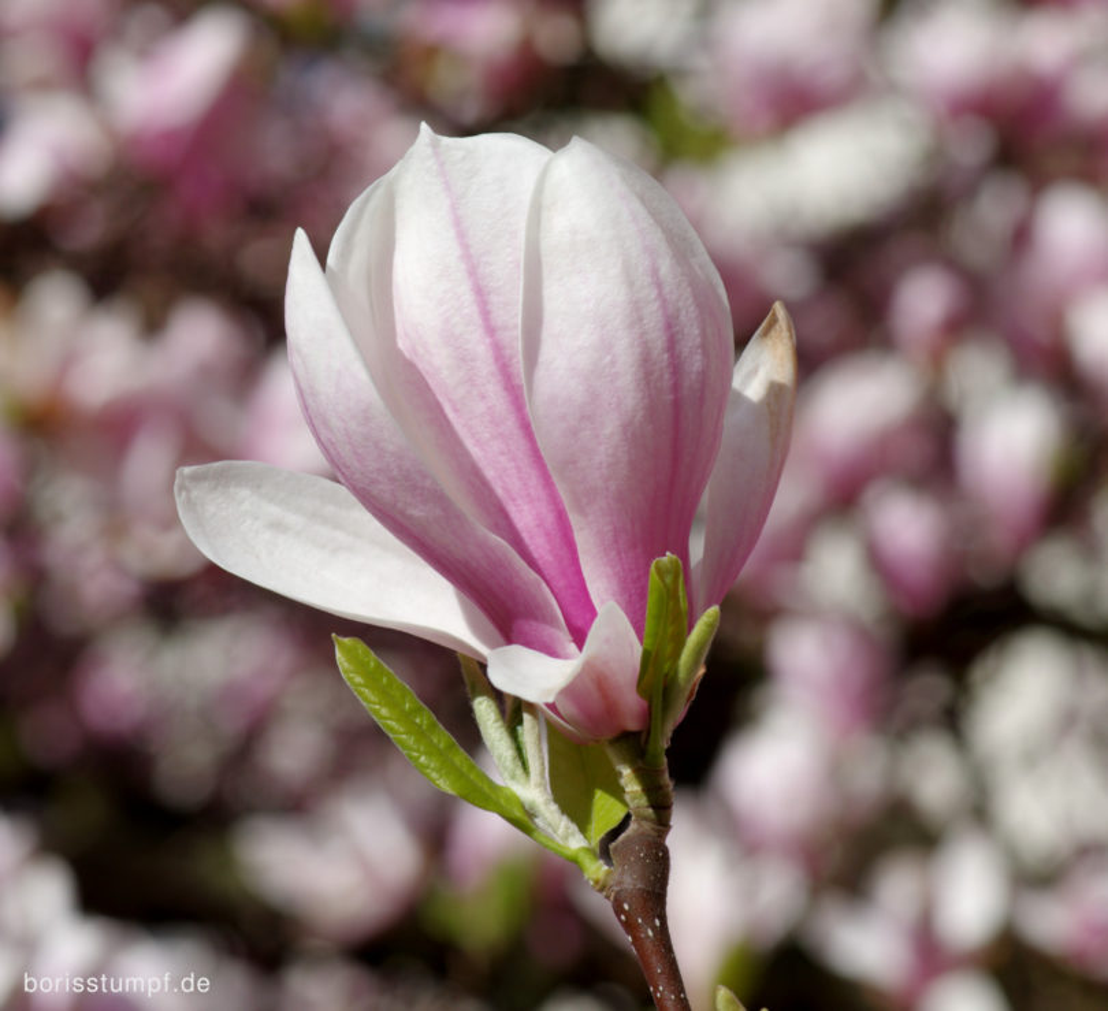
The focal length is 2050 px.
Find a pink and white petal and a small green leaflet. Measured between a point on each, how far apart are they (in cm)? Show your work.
Pink and white petal: pixel (458, 337), depth ~ 31.1 cm
Small green leaflet: pixel (661, 645), depth ~ 30.5 cm
Offset in the image plane ~ 5.5 cm
Depth offset = 31.1 - 30.5 = 0.6 cm
Straight-line distance = sqrt(offset in the image plane**2 + depth offset**2) = sqrt(5.5**2 + 0.6**2) = 5.5 cm
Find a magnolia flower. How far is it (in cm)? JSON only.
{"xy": [510, 419], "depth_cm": 31.5}
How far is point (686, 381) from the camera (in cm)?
30.7
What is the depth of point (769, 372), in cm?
33.6
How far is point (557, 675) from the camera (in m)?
0.299
